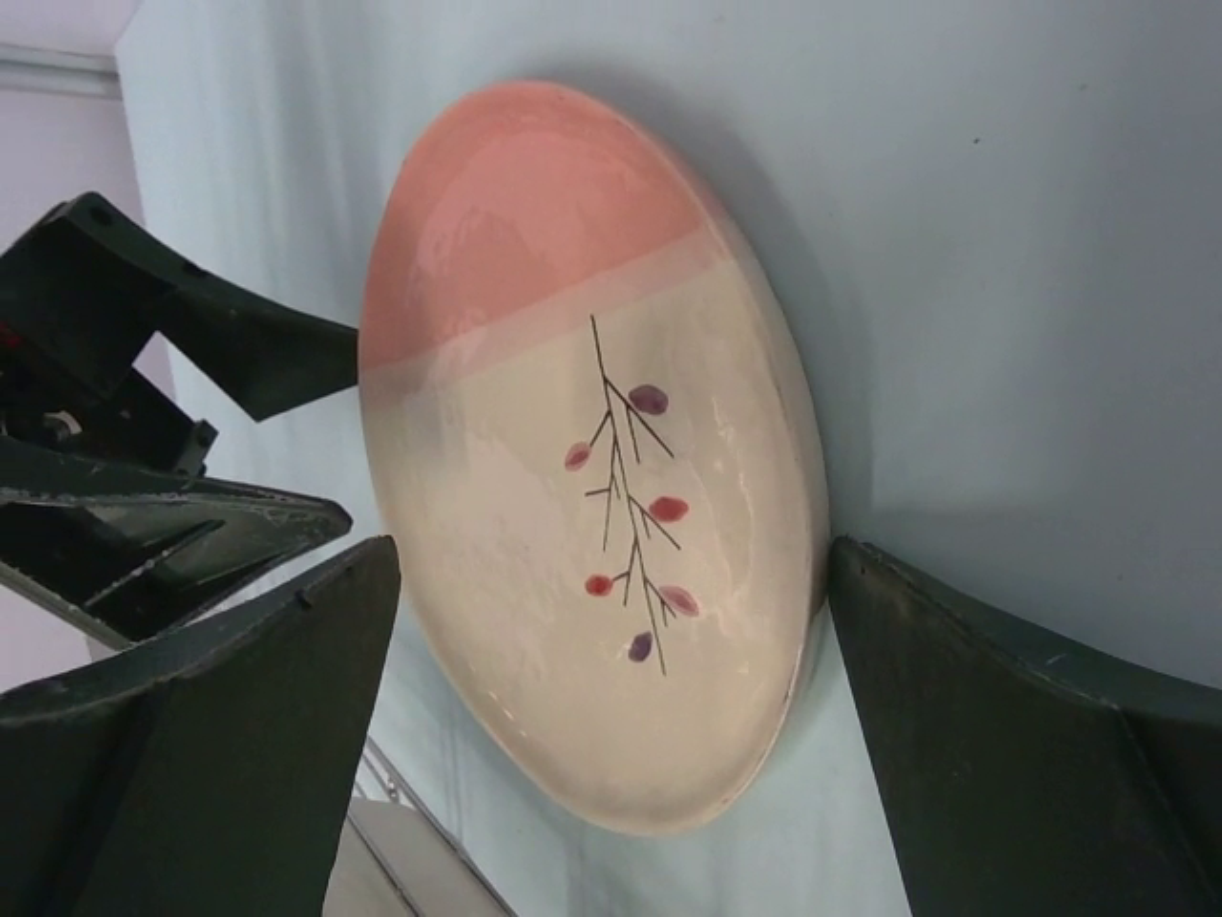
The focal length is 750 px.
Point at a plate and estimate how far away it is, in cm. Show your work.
Pixel: (575, 440)
Edges: (486, 90), (707, 822)
Span in the image = sqrt((707 - 486)^2 + (822 - 90)^2) = 765 px
Actual span: about 19.6 cm
Distance = focal length * actual span / span in the image = 750 * 19.6 / 765 = 19.2 cm
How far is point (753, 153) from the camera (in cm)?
14.7
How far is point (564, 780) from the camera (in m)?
0.232
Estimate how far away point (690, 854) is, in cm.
20.4
